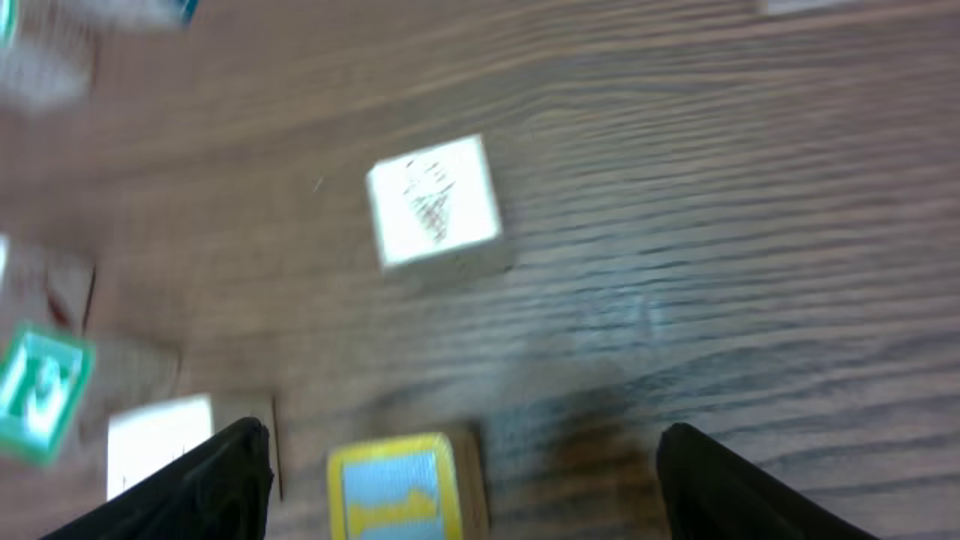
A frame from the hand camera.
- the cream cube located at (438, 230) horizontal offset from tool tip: left: 9mm
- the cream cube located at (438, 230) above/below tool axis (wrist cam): up: 29mm
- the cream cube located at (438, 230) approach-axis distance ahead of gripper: 42mm
